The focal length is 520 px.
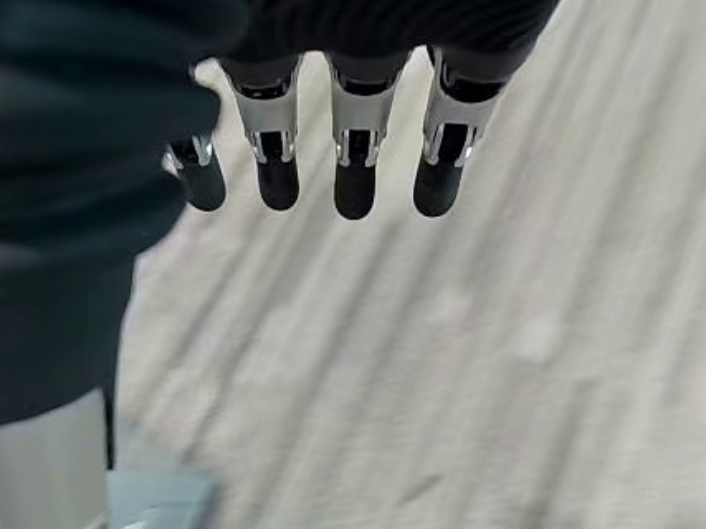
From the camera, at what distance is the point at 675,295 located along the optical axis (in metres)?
0.582

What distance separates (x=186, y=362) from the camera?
62.0cm

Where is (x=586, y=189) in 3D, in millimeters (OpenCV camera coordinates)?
(273, -86, 650)

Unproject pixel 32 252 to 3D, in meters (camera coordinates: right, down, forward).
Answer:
(-0.031, -0.001, 0.049)

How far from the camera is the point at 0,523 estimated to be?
0.056 m

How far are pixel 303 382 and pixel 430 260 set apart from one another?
0.692 feet

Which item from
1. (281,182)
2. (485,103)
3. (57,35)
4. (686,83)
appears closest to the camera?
(57,35)

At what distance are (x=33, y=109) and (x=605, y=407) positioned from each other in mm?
599

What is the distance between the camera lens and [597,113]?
0.691m

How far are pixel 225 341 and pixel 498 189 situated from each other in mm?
384

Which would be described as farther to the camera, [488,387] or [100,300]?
[488,387]

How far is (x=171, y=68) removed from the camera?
0.059 metres

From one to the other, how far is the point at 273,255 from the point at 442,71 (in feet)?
1.807

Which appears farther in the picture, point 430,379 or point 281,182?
point 430,379

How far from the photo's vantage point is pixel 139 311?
66.5 cm

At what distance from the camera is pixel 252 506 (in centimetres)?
53.9

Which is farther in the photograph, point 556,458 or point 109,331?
point 556,458

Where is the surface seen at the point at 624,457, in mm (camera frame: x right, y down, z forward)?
(271, 194, 524)

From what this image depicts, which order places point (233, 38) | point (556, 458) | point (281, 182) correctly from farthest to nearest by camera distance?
1. point (556, 458)
2. point (281, 182)
3. point (233, 38)

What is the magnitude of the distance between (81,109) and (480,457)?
1.828ft

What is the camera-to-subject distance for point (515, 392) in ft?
1.835

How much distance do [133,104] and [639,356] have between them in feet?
2.006

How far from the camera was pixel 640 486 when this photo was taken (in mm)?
512
